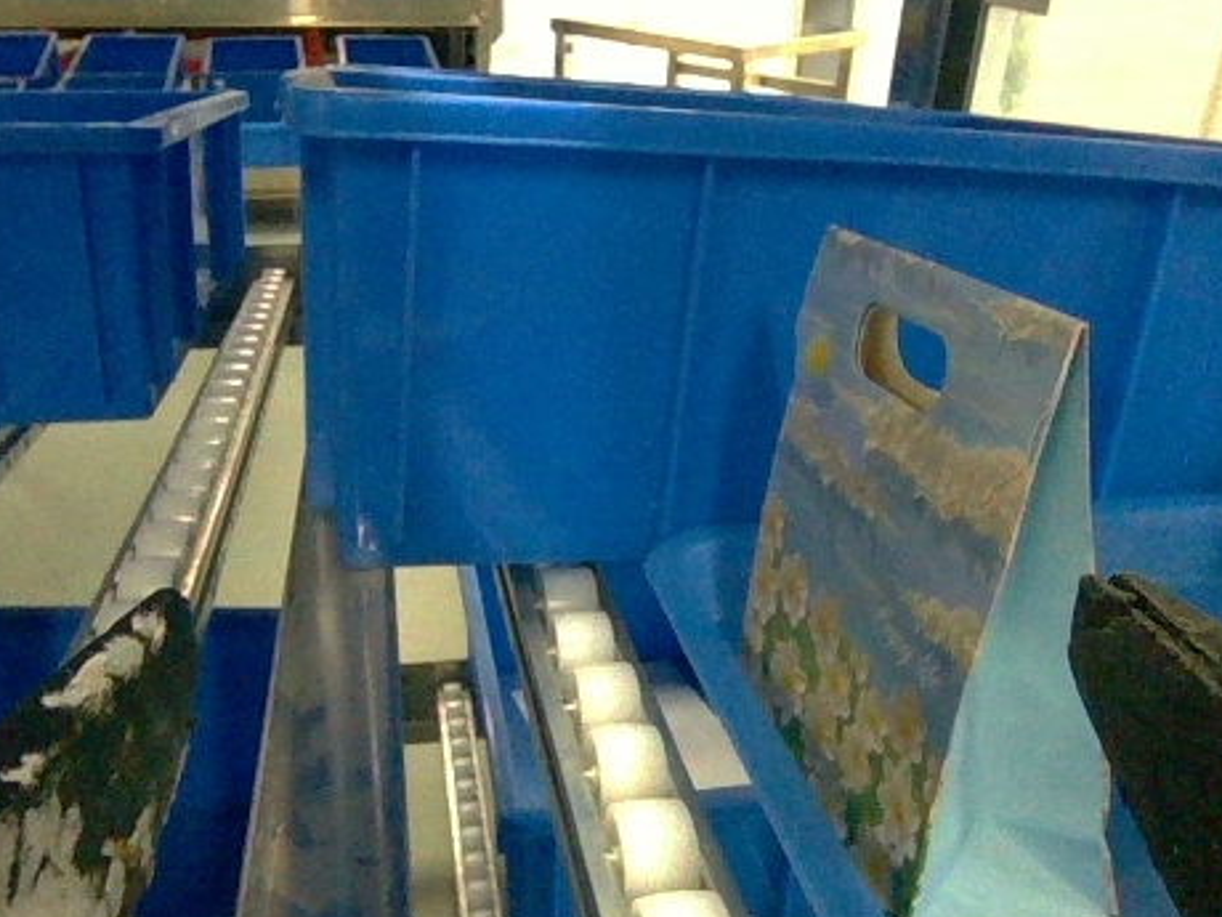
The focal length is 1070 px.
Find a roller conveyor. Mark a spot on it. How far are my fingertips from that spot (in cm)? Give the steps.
Where the fingertips would meet: at (646, 619), depth ≈ 10.0 cm
Roller conveyor: at (622, 785), depth ≈ 32.4 cm
Ahead = object depth - fingertip depth = 32.4 - 10.0 = 22.4 cm
Right of the fingertips ≈ 1.2 cm
Down from the fingertips ≈ 10.2 cm
Distance = sqrt(ahead^2 + right^2 + down^2) = sqrt(22.4^2 + 1.2^2 + 10.2^2) = 24.6 cm
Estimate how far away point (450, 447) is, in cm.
38.9
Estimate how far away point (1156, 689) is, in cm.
9.0
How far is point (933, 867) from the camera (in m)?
0.257
